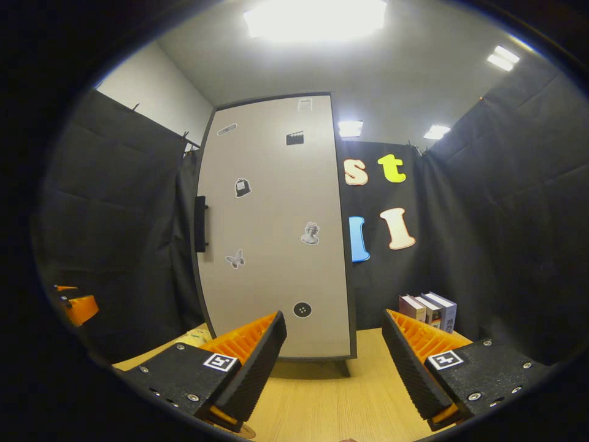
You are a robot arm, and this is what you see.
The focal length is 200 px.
As far as I can tell, the spot at pixel x=256, y=121 is 49.2 centimetres from the camera.
Compared with the spot at pixel x=227, y=304, the spot at pixel x=211, y=130 is farther from the lens by 8.2 centimetres.
The depth of the spot at pixel x=365, y=229 is 115.9 centimetres.
As far as I can tell, the spot at pixel x=272, y=138 is 47.4 centimetres from the camera.
